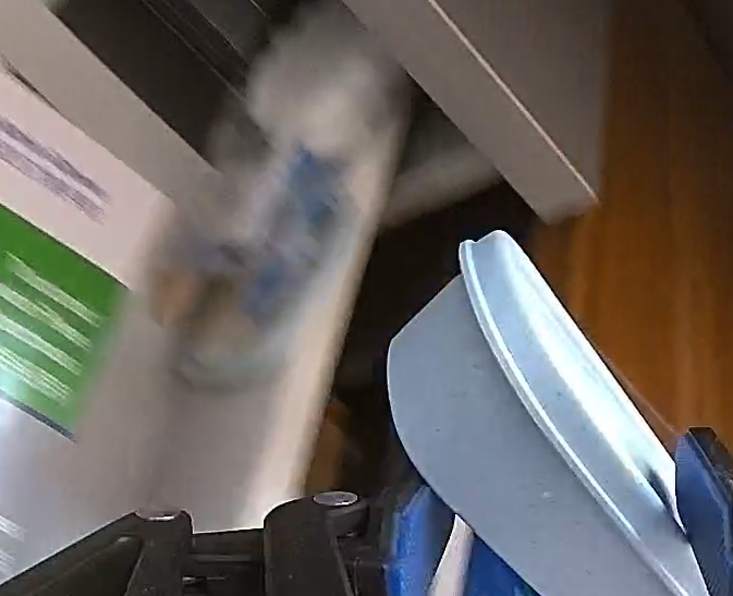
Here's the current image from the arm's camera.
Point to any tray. column 535, row 461
